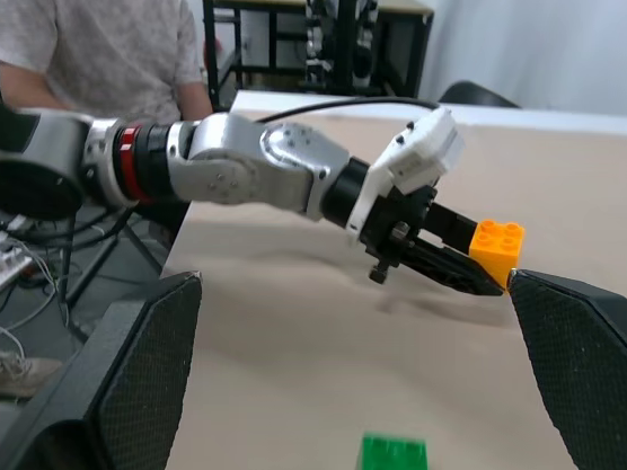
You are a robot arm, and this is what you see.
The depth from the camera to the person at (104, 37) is 957 mm.
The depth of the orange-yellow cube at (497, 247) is 321 mm.
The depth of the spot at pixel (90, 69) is 973 mm.
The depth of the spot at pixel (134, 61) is 1022 mm.
